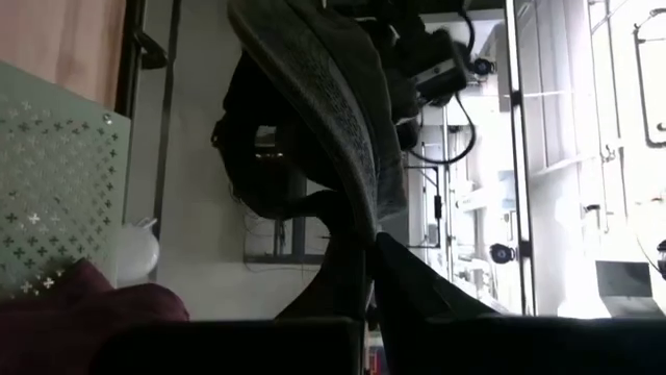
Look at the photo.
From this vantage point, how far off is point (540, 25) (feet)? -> 9.7 ft
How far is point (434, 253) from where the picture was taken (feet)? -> 10.9 ft
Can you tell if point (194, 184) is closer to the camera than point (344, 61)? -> no
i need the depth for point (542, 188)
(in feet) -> 9.2 ft
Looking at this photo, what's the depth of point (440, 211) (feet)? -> 10.9 ft
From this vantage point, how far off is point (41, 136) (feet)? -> 0.8 ft
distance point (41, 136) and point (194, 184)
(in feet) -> 7.2 ft
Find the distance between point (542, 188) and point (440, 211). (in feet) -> 3.0 ft
